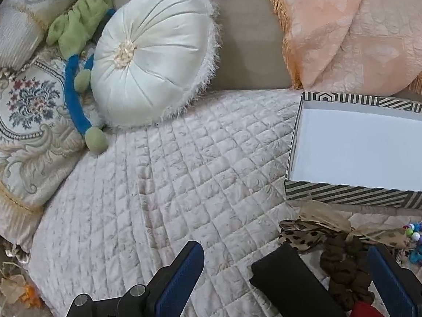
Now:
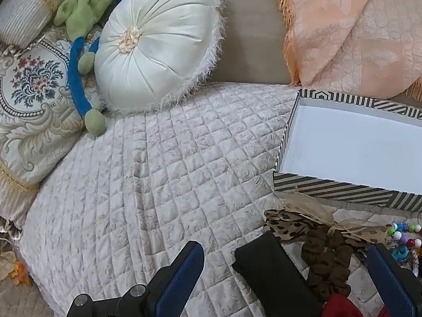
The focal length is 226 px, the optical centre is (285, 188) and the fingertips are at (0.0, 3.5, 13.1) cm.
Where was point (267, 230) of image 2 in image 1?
[284, 242]
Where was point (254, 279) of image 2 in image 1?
[274, 292]
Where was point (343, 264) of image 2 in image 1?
[364, 271]
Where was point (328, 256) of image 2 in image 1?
[349, 264]
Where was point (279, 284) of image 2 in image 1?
[301, 297]
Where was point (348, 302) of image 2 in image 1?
[373, 310]
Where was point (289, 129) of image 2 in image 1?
[296, 135]
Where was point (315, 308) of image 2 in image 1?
out of view
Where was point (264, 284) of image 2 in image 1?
[284, 297]
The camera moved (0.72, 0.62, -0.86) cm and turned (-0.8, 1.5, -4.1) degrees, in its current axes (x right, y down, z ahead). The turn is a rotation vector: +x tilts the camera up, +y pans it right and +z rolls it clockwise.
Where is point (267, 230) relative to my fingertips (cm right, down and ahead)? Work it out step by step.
Same point in image 1: (284, 242)
Lens distortion: small
With the camera's turn undone = (284, 242) rotated by (0.8, -1.5, 4.1) degrees = (274, 238)
Disparity in y = 238 - 230 = 8 px, too small to triangulate
Depth: about 22.1 cm
Right of the camera = (x - centre x) * depth / focal length = (267 - 285) * 22.1 / 226 = -1.8 cm
Down from the camera = (y - centre y) * depth / focal length = (230 - 188) * 22.1 / 226 = 4.1 cm
From the fingertips = (right, down, depth) - fingertips = (-1.8, 4.1, 22.1) - (0.0, 3.5, 13.1) = (-1.8, 0.6, 9.0) cm
Would the fingertips close on that exact spot? no
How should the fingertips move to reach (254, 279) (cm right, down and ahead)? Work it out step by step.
Same point in image 1: (274, 292)
Lens distortion: too large to triangulate
Depth: about 18.6 cm
Right of the camera: about -2.7 cm
Down from the camera: about 7.9 cm
From the fingertips = (right, down, depth) - fingertips = (-2.7, 7.9, 18.6) - (0.0, 3.5, 13.1) = (-2.7, 4.4, 5.5) cm
Would the fingertips close on that exact spot? no
